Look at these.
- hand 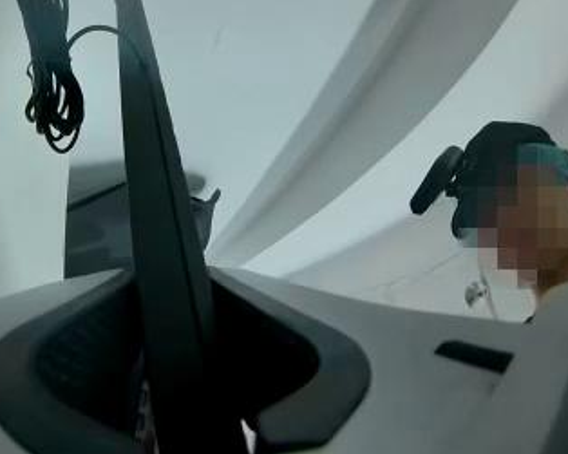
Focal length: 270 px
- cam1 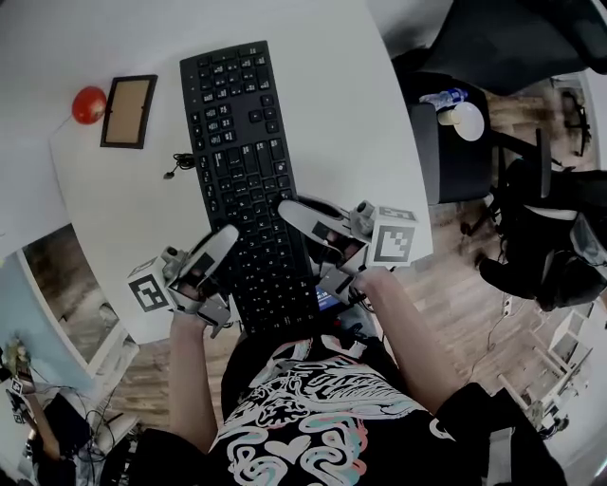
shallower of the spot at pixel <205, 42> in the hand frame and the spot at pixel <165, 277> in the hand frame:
the spot at pixel <165, 277> in the hand frame
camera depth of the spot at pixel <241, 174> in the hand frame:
84.1 centimetres
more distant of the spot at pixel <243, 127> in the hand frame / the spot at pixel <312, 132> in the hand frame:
the spot at pixel <312, 132> in the hand frame
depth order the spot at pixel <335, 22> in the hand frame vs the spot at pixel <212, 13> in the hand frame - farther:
the spot at pixel <335, 22> in the hand frame
